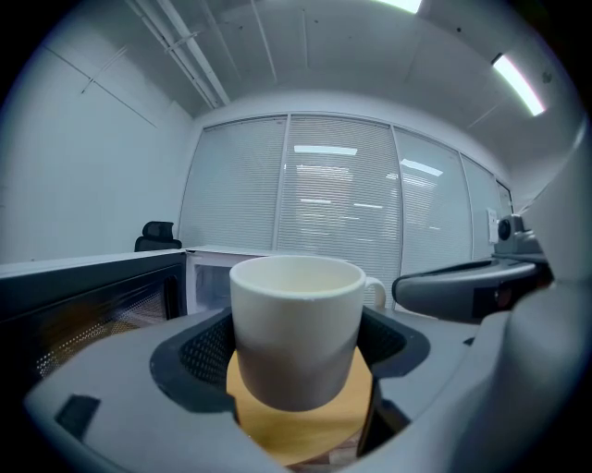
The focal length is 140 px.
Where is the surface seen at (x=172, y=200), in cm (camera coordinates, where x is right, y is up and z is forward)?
(-147.0, 44.7, 131.8)

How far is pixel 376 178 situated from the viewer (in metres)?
1.137

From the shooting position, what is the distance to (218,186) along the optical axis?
4.292 feet

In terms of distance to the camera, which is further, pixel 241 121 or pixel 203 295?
pixel 241 121

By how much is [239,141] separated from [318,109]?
3.169ft

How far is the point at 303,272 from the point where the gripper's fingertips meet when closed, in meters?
0.024

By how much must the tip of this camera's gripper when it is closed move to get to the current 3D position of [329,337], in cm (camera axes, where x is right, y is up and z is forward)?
(1.0, 0.1, -4.8)

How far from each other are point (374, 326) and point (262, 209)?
4.117ft

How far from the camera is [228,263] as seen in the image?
0.293m

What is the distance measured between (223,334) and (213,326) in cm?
1.6

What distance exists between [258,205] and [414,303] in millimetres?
1285

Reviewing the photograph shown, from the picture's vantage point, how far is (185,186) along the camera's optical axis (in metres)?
1.346

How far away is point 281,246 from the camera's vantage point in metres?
1.185

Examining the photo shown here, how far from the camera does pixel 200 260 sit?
0.270 m

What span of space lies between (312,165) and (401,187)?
88.2cm

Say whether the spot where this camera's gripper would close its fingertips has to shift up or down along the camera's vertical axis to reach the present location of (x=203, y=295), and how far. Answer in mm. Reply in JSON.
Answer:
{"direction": "down", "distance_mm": 158}

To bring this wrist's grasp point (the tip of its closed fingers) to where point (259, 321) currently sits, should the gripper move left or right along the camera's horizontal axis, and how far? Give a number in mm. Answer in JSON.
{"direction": "left", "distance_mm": 27}

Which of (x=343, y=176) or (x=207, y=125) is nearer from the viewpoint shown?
(x=343, y=176)

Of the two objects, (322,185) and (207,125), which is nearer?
(322,185)

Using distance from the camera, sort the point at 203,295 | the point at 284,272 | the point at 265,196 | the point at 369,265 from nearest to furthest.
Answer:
the point at 284,272
the point at 203,295
the point at 369,265
the point at 265,196

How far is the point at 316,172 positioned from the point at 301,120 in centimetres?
68.8

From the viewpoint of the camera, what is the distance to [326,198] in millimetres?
1176

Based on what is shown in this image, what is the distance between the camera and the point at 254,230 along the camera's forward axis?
1.235 metres

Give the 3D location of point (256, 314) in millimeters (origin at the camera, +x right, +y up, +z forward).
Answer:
(-20, -40, 65)

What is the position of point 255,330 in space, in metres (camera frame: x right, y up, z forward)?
(-0.022, -0.051, 0.067)

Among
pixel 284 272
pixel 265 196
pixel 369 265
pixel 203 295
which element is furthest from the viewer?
pixel 265 196

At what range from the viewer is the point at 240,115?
1328 millimetres
